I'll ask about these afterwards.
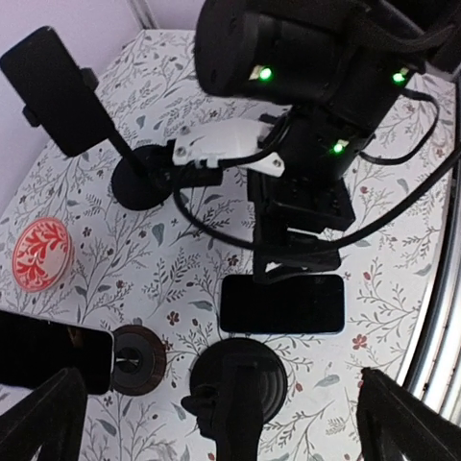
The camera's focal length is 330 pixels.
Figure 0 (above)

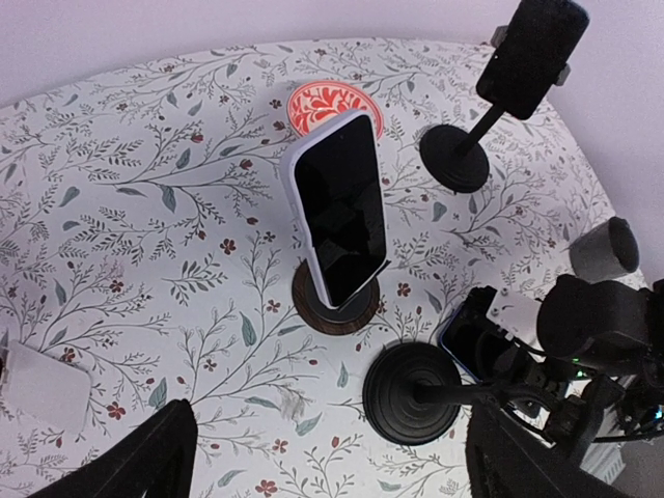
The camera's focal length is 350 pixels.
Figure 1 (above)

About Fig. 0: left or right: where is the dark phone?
Left
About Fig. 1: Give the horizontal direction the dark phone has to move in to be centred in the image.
Left
